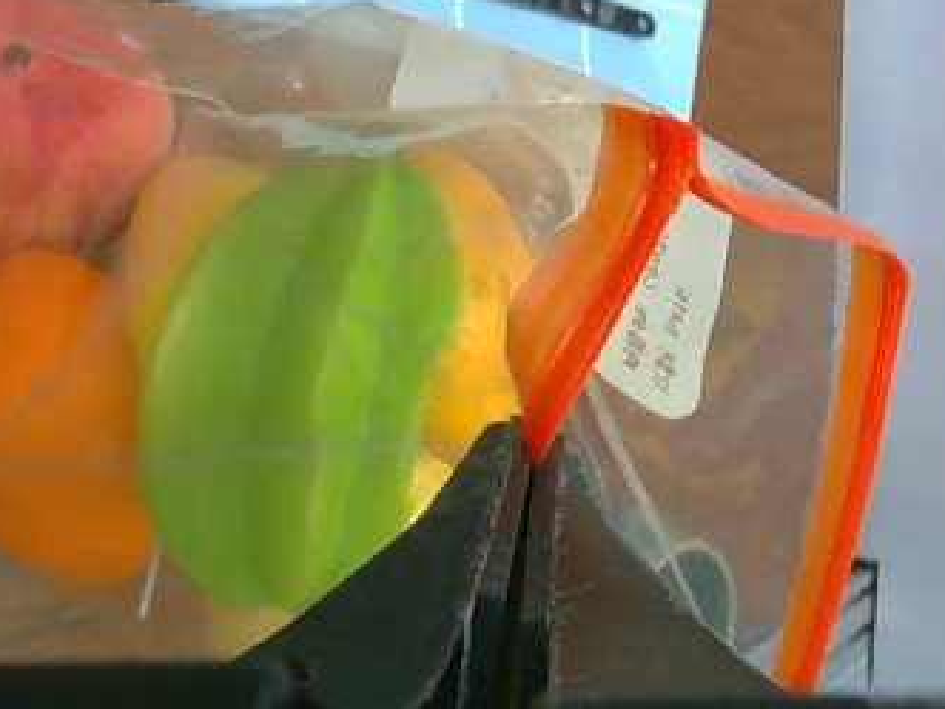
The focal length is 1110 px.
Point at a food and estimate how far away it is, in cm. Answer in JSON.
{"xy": [18, 380], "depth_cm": 24.0}
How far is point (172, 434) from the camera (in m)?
0.22
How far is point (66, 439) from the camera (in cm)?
23.5
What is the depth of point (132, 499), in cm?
22.9
